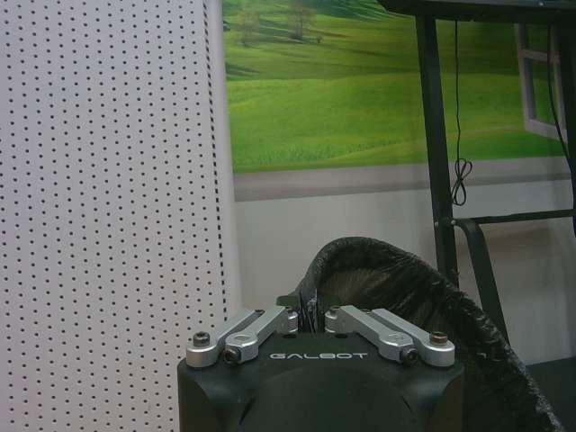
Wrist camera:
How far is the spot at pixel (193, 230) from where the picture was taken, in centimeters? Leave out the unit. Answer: 53.0
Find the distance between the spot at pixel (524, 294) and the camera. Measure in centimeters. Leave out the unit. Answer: 121.2
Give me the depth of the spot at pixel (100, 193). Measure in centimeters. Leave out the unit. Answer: 51.0
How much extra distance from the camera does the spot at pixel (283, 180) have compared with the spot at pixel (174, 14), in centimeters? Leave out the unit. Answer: 55.4
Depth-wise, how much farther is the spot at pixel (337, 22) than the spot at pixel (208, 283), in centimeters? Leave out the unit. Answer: 60.8
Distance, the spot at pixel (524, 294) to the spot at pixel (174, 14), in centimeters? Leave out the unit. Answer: 132.0
